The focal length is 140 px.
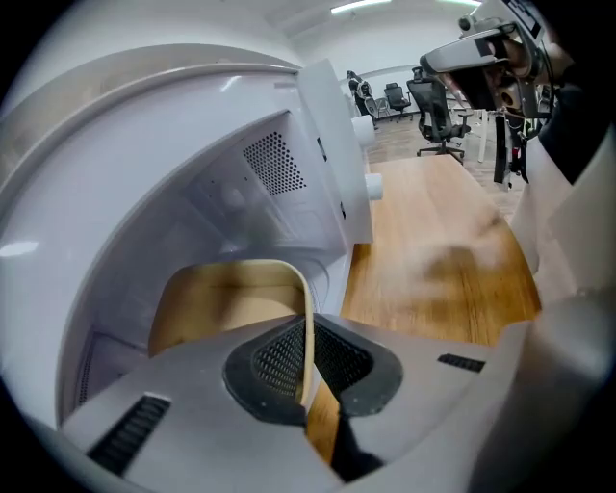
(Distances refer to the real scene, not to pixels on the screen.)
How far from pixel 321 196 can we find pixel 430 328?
0.203 meters

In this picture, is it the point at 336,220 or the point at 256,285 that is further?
the point at 336,220

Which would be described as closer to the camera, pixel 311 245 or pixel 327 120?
pixel 327 120

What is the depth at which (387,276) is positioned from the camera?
0.641 ft

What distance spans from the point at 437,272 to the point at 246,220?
0.964 ft

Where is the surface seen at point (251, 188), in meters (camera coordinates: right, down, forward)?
(-0.068, -0.066, 0.161)

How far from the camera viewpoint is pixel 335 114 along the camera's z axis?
0.109 meters

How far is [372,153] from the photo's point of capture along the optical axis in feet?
6.915

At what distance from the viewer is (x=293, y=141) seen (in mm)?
103

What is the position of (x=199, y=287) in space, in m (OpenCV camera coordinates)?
(-0.125, 0.051, 0.140)

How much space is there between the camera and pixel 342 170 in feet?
0.498

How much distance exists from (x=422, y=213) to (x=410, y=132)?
351.9 cm

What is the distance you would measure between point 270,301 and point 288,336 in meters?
0.060

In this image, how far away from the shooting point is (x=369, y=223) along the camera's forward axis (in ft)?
0.676

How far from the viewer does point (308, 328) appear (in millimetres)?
98

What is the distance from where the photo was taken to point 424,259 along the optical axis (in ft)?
0.601

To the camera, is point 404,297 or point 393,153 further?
point 393,153

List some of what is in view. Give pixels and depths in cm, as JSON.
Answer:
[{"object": "tan container", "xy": [217, 302], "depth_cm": 13.7}]
